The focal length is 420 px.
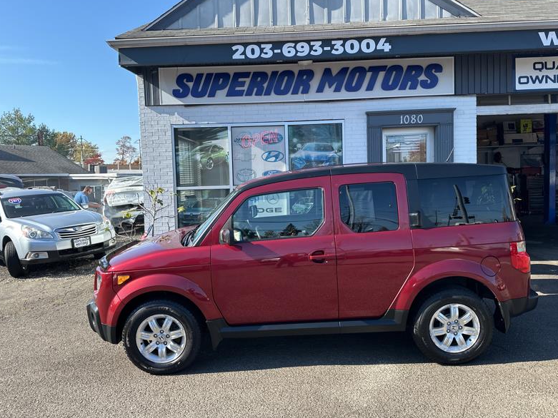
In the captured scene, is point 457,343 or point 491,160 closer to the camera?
point 457,343

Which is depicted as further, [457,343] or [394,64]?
[394,64]

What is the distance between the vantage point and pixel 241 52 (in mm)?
7417

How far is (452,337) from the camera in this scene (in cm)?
384

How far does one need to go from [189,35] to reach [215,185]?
290 centimetres

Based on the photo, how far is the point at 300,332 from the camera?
3891mm

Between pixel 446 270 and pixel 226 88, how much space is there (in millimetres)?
5969

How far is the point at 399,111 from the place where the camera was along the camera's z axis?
8128 millimetres

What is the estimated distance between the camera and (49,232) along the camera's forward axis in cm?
803

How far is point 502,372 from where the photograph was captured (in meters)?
3.68

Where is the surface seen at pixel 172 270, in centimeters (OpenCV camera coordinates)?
(-96, 56, 386)

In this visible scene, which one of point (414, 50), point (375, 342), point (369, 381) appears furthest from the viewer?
point (414, 50)

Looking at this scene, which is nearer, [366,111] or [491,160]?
[366,111]

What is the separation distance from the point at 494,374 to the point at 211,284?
2.59 metres

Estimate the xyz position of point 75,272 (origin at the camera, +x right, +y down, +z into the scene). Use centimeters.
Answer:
(-392, 123, 828)

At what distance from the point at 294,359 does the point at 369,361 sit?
0.71 metres

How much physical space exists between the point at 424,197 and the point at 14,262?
25.1 ft

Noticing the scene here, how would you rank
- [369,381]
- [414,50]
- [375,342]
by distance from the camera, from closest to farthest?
1. [369,381]
2. [375,342]
3. [414,50]

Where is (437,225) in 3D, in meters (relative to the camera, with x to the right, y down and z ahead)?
(1.48, 0.15, 3.91)

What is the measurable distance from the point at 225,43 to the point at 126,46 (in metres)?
1.76

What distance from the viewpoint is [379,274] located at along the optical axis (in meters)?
3.84

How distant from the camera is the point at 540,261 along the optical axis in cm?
778

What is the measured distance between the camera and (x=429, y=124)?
8.17 meters
